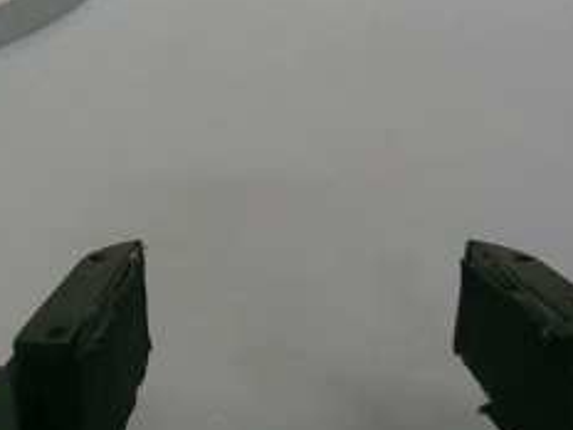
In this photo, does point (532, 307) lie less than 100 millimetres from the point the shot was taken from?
Yes.
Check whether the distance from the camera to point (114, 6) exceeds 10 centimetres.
Yes.
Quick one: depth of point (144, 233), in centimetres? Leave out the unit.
15.6
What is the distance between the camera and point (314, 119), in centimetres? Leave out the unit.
18.7
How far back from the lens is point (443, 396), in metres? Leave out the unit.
0.130
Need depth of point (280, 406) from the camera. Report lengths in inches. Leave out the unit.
5.0
